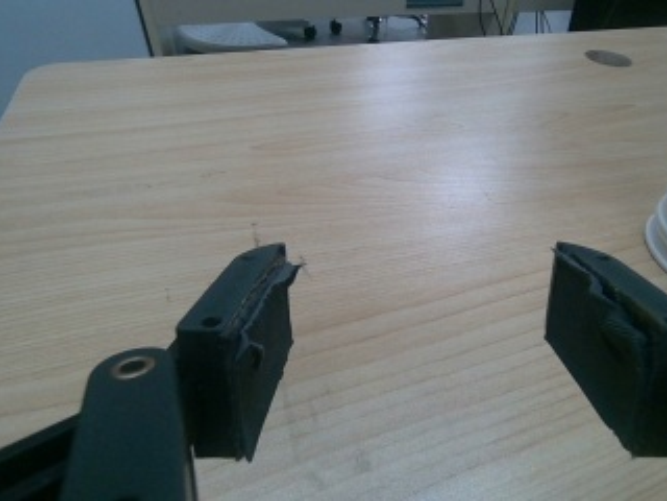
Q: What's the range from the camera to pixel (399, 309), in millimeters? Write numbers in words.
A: Two hundred four millimetres
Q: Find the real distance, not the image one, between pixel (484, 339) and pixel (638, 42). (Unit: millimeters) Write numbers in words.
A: Five hundred one millimetres
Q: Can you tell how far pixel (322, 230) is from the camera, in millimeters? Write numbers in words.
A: Two hundred forty-five millimetres
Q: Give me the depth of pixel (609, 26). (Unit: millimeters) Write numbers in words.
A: One thousand two hundred sixty-six millimetres
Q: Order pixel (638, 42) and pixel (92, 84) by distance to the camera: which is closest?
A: Pixel (92, 84)
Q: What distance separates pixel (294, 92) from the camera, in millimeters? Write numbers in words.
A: Three hundred seventy-four millimetres
